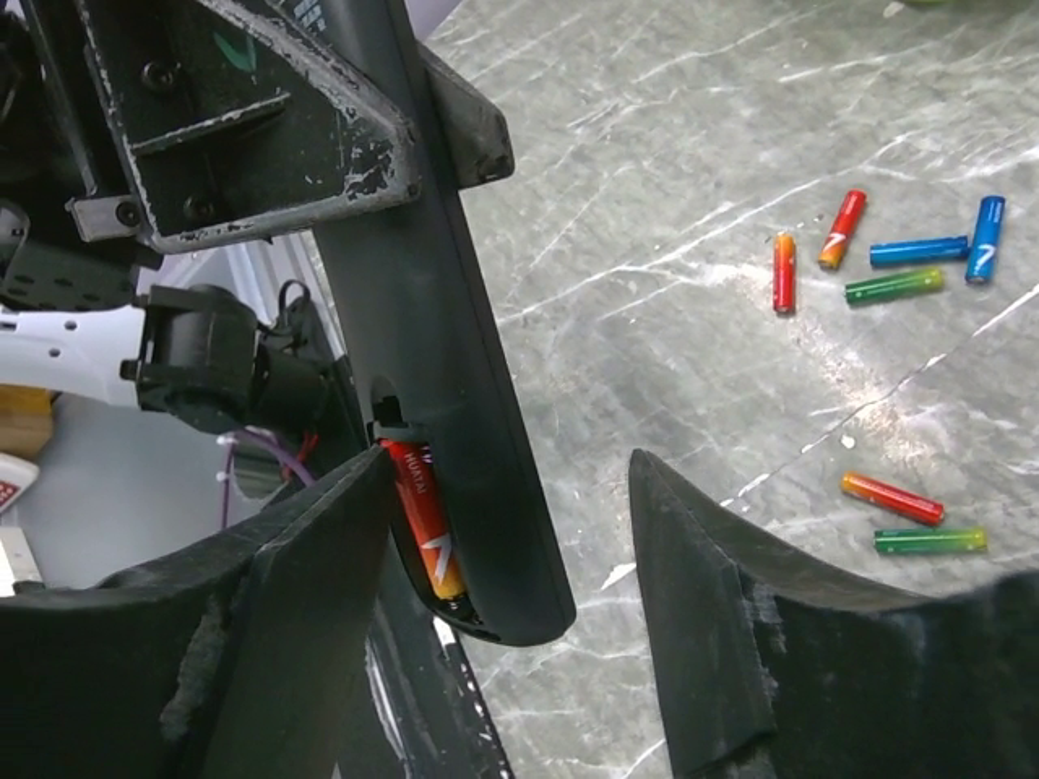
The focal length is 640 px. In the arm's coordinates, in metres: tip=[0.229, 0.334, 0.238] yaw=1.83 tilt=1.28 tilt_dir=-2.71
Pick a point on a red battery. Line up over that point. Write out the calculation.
Red battery: pixel (784, 250)
Spot straight below the gripper: (508, 464)
Error right in the image: about 0.043 m
Error up in the image: about 0.160 m
Image right, in the arm's axes = (cos(yaw), sin(yaw)) = (cos(1.83), sin(1.83)) = (-0.256, 0.967)
Image up, in the arm's axes = (-sin(yaw), cos(yaw)) = (-0.967, -0.256)
Move = error right * image right + error up * image up = 0.043 * (-0.256, 0.967) + 0.160 * (-0.967, -0.256) = (-0.166, 0.001) m
New position = tip + move = (0.229, 0.334) + (-0.166, 0.001) = (0.063, 0.335) m
Distance to move = sqrt((-0.166)^2 + 0.001^2) = 0.166 m
Already lined up (within 0.02 m)? 0.166 >= 0.02, so no
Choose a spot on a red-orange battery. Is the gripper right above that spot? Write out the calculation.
Red-orange battery: pixel (416, 482)
Spot straight below the gripper: (508, 464)
Error right in the image: about -0.018 m
Error up in the image: about -0.005 m
Image right, in the arm's axes = (cos(yaw), sin(yaw)) = (cos(1.83), sin(1.83)) = (-0.256, 0.967)
Image up, in the arm's axes = (-sin(yaw), cos(yaw)) = (-0.967, -0.256)
Move = error right * image right + error up * image up = -0.018 * (-0.256, 0.967) + (-0.005) * (-0.967, -0.256) = (0.009, -0.016) m
New position = tip + move = (0.229, 0.334) + (0.009, -0.016) = (0.238, 0.318) m
Distance to move = sqrt(0.009^2 + (-0.016)^2) = 0.018 m
Lined up (within 0.02 m)? 0.018 < 0.02, so yes
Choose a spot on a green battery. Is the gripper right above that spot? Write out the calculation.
Green battery: pixel (929, 279)
Spot straight below the gripper: (508, 464)
Error right in the image: about 0.106 m
Error up in the image: about 0.125 m
Image right, in the arm's axes = (cos(yaw), sin(yaw)) = (cos(1.83), sin(1.83)) = (-0.256, 0.967)
Image up, in the arm's axes = (-sin(yaw), cos(yaw)) = (-0.967, -0.256)
Move = error right * image right + error up * image up = 0.106 * (-0.256, 0.967) + 0.125 * (-0.967, -0.256) = (-0.148, 0.071) m
New position = tip + move = (0.229, 0.334) + (-0.148, 0.071) = (0.081, 0.405) m
Distance to move = sqrt((-0.148)^2 + 0.071^2) = 0.164 m
Lined up (within 0.02 m)? 0.164 >= 0.02, so no
